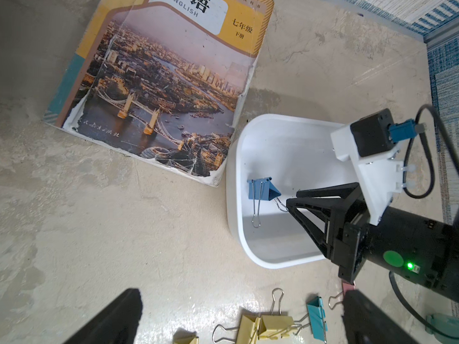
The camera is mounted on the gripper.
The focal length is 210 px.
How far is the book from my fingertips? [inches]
8.7
